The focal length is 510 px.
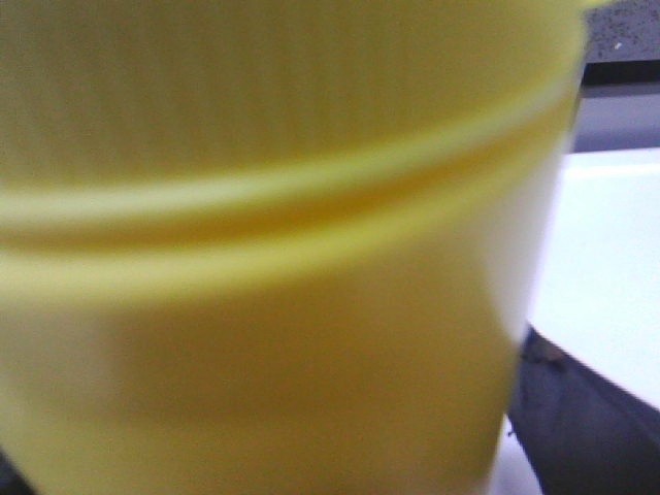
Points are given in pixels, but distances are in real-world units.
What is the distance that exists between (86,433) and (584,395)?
0.266ft

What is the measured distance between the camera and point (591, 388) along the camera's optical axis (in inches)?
3.48

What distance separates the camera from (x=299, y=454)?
0.496 feet

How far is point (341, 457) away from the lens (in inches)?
5.99

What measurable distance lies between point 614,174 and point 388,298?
0.175 metres

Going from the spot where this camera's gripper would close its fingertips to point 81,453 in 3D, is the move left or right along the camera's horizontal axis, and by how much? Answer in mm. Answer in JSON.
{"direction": "left", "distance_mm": 40}

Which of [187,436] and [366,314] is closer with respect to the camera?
[187,436]

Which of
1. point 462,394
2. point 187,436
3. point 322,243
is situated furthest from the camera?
point 322,243

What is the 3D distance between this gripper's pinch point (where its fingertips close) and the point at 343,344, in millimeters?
61

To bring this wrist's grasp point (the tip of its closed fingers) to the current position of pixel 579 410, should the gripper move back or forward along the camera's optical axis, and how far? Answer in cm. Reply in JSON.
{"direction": "back", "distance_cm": 3.1}

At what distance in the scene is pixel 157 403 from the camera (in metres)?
0.106

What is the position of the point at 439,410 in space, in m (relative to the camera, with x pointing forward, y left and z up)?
(0.171, -0.038, -0.059)

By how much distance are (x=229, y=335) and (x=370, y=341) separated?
0.166ft

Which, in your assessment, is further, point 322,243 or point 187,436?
point 322,243

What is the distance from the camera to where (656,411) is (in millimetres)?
78

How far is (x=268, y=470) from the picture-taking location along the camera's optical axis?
0.146 meters

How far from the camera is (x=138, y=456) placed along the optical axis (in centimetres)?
9.8

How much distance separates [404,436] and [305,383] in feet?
0.117

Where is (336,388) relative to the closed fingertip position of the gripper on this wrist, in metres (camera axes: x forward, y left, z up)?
(0.050, 0.000, -0.018)

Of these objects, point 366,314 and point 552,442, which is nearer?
point 552,442

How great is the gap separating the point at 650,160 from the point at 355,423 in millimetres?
245

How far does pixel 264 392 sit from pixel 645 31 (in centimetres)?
24.8

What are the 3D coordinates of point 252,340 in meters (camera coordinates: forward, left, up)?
(0.180, 0.026, -0.037)

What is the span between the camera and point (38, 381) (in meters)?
0.191

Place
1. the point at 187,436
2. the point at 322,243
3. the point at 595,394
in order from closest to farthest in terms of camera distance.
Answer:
the point at 595,394 < the point at 187,436 < the point at 322,243

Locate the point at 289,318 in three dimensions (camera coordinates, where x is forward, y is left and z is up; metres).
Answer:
(0.187, 0.014, -0.030)

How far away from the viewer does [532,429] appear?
103 mm
